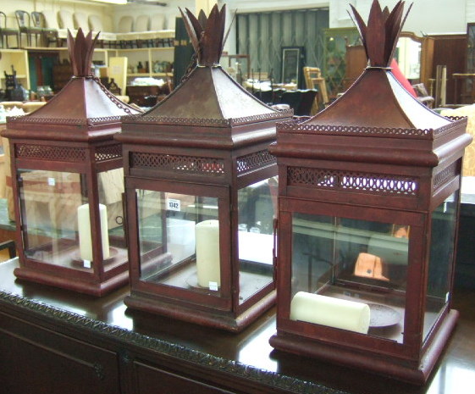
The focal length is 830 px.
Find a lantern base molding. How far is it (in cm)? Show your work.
Position in the image: (371, 358)
Edge pixels: (271, 345), (439, 355)
Size in the image = √((439 − 271)² + (355 − 345)²) = 168 px
Physical size ≈ 31.8 cm
Depth = focal length × physical size ÷ size in the image = 830 × 31.8 ÷ 168 = 157.1 cm
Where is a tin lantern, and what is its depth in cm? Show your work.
Position in the image: (203, 194)
Edge pixels: (201, 324), (203, 13)
Size in the image = √((203 − 201)² + (324 − 13)²) = 311 px
Physical size ≈ 65.1 cm
Depth = focal length × physical size ÷ size in the image = 830 × 65.1 ÷ 311 = 173.7 cm
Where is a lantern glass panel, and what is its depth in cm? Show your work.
Position in the image: (439, 259)
Edge pixels: (424, 337), (451, 195)
Size in the image = √((451 − 424)² + (337 − 195)²) = 145 px
Physical size ≈ 28.8 cm
Depth = focal length × physical size ÷ size in the image = 830 × 28.8 ÷ 145 = 164.9 cm
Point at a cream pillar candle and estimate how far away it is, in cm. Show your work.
Position in the image: (330, 312)
Edge pixels: (290, 303), (368, 319)
Size in the image = √((368 − 290)² + (319 − 303)²) = 80 px
Physical size ≈ 15.3 cm
Depth = focal length × physical size ÷ size in the image = 830 × 15.3 ÷ 80 = 158.7 cm
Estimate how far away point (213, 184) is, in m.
1.647
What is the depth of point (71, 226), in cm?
202.1
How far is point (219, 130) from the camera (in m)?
1.619
